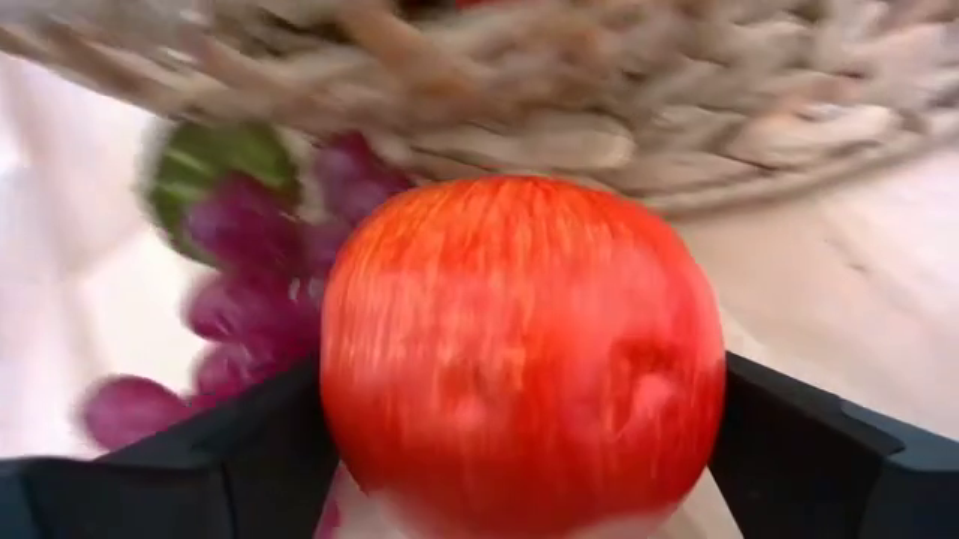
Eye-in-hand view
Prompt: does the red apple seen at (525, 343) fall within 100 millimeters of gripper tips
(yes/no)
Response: Yes

